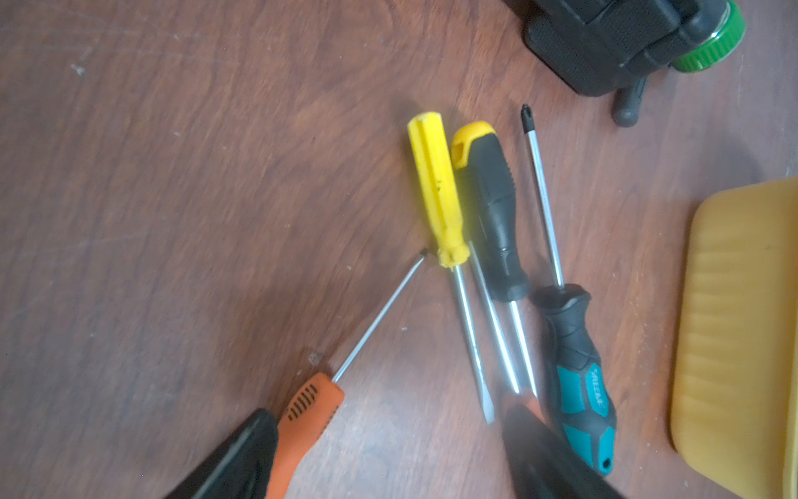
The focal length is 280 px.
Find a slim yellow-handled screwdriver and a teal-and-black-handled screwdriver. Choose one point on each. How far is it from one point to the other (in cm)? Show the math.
Slim yellow-handled screwdriver: pixel (425, 127), depth ≈ 12.6 cm
Teal-and-black-handled screwdriver: pixel (580, 408), depth ≈ 16.0 cm
Difference across the image ≈ 16.5 cm
Depth difference = 16.0 - 12.6 = 3.4 cm
Straight-line distance = √(difference across the image² + depth difference²) = √(16.5² + 3.4²) = 16.8 cm
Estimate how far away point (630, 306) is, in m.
0.216
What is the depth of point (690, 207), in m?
0.245
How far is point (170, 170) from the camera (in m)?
0.106
